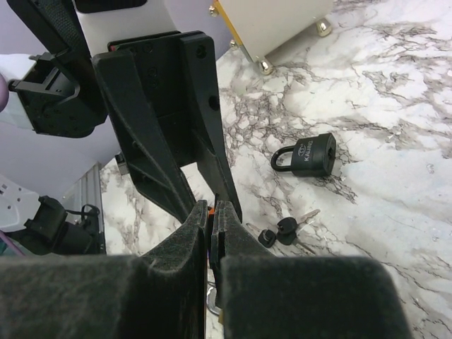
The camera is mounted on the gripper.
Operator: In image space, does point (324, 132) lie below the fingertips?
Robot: no
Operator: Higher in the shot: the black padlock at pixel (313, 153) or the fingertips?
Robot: the black padlock at pixel (313, 153)
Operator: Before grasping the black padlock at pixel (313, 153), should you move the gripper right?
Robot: yes
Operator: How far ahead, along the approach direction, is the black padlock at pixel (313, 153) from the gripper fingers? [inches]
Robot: 6.2 in
